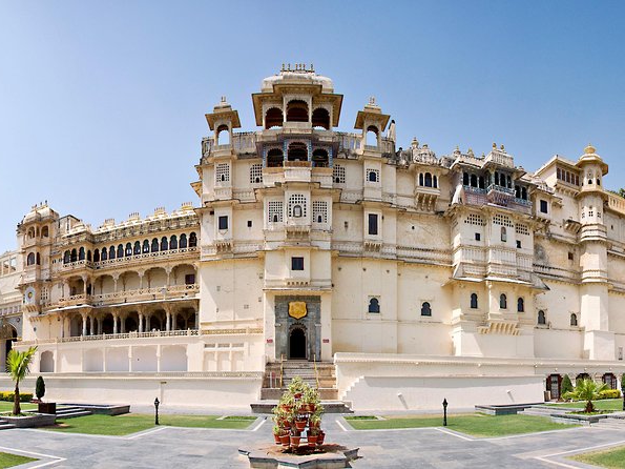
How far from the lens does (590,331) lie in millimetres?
58185

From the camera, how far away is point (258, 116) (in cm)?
5369

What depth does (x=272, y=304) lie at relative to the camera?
45.7 meters

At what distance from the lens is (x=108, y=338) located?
51877mm

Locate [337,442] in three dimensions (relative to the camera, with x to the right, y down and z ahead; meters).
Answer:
(0.89, 7.31, 22.42)

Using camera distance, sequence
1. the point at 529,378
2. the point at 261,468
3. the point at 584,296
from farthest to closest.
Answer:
1. the point at 584,296
2. the point at 529,378
3. the point at 261,468

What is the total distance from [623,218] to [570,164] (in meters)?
10.5

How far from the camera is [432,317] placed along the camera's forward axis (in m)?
50.9

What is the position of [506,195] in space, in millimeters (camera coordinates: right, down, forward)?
(16202, -3287, 53282)

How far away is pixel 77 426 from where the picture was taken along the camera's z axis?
87.2 ft

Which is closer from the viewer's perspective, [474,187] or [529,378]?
[529,378]

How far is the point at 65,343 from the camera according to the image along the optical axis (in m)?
54.1

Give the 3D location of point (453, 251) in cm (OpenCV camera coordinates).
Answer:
(1163, 143, 5275)

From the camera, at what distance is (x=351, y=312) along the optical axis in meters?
48.3

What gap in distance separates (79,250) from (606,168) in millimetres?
51342

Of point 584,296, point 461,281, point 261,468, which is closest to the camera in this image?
point 261,468

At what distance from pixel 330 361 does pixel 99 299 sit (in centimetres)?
2450

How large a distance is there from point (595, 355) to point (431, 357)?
2299cm

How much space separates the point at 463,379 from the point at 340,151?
20.7 metres

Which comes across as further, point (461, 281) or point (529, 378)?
point (461, 281)

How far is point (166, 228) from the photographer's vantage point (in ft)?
181

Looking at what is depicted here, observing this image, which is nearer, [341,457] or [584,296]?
[341,457]

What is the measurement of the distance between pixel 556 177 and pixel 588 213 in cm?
494
